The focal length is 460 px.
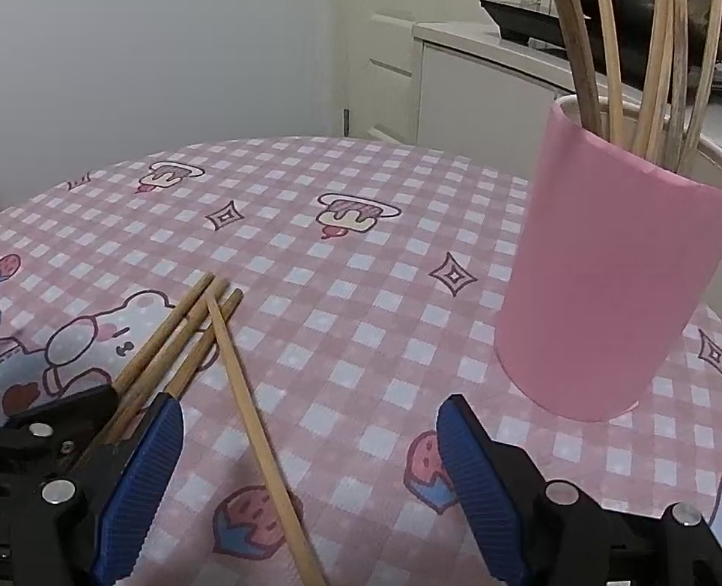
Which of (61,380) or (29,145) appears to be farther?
(29,145)

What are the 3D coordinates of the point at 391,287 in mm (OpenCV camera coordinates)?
(15, -3, 230)

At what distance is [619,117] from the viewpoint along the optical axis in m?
0.15

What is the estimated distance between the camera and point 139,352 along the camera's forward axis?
0.19m

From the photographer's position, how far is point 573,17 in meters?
0.09

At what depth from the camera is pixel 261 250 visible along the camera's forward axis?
251 millimetres

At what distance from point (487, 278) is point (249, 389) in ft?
0.44

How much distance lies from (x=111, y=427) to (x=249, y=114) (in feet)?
5.18

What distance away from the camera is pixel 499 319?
0.664ft

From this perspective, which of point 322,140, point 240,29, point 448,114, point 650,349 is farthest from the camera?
point 240,29

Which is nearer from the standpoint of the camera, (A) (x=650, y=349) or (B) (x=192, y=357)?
(A) (x=650, y=349)

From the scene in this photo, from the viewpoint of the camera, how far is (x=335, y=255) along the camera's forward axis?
24.9 centimetres

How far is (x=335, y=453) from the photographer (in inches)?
6.30

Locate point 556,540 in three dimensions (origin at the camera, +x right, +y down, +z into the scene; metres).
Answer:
(0.036, 0.044, 0.069)

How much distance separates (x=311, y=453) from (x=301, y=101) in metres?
1.66

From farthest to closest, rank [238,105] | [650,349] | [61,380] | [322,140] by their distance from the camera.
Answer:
[238,105]
[322,140]
[61,380]
[650,349]

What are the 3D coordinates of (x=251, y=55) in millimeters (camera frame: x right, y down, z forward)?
(-358, -815, 1410)

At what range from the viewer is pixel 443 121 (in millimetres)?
554

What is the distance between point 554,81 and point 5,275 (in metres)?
0.49

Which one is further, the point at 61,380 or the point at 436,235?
the point at 436,235

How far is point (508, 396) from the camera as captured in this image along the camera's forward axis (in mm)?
182

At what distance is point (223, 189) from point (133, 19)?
1278 mm

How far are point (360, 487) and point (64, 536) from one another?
0.349 feet
